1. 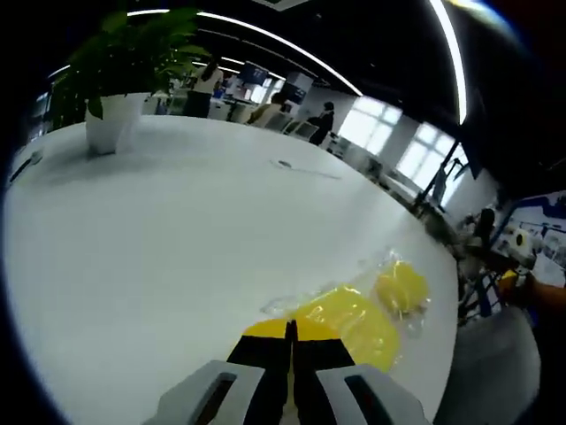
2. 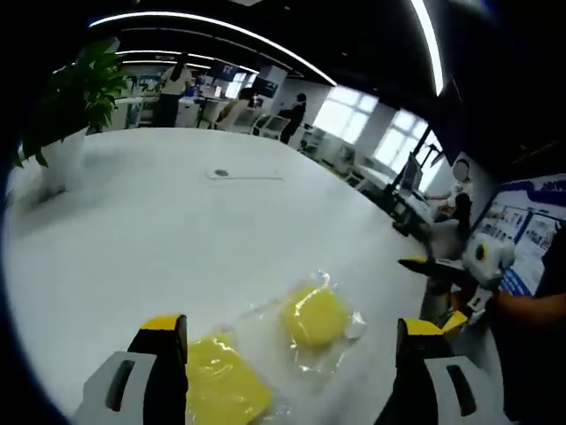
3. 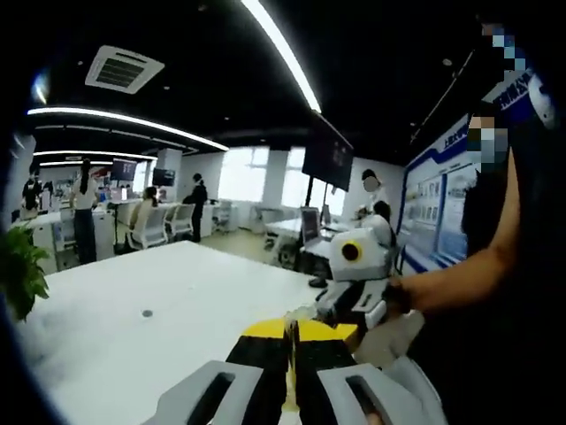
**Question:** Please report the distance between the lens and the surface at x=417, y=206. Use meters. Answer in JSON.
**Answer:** {"result_m": 2.69}

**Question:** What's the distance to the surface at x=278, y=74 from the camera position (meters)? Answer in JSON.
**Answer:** {"result_m": 1.87}

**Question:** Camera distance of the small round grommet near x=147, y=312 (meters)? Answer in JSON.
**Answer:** {"result_m": 0.40}

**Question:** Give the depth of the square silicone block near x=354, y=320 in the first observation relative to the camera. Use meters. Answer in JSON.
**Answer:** {"result_m": 0.13}

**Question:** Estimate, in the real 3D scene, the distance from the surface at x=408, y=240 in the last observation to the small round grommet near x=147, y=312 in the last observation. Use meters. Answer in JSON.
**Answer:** {"result_m": 3.55}

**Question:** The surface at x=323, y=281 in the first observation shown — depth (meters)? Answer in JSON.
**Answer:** {"result_m": 0.21}

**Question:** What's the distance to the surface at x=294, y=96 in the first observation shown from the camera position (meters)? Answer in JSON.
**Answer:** {"result_m": 2.91}

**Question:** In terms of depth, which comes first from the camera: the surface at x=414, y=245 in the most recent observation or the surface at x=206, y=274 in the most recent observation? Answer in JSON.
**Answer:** {"result": "surface at x=206, y=274 in the most recent observation"}

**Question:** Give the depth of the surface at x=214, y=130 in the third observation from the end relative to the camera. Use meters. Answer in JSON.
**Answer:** {"result_m": 0.54}

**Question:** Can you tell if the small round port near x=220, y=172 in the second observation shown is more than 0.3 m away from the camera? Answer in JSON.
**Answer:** {"result": true}

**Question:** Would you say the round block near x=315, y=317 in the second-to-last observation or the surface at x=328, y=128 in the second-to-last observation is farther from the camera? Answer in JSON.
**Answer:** {"result": "surface at x=328, y=128 in the second-to-last observation"}

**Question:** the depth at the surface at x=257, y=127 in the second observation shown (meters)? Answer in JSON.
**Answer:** {"result_m": 2.51}

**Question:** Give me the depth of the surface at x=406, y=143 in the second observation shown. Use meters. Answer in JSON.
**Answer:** {"result_m": 3.32}

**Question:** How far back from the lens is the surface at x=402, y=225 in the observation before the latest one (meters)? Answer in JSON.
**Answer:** {"result_m": 0.73}

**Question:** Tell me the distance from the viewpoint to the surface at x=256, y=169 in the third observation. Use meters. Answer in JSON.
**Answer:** {"result_m": 4.70}

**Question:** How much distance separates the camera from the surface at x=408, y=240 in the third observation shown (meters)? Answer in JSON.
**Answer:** {"result_m": 2.90}

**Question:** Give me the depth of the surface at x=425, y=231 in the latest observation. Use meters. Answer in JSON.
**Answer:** {"result_m": 2.24}

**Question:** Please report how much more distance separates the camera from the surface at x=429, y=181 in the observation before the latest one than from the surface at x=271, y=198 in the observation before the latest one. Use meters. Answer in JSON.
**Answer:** {"result_m": 2.67}

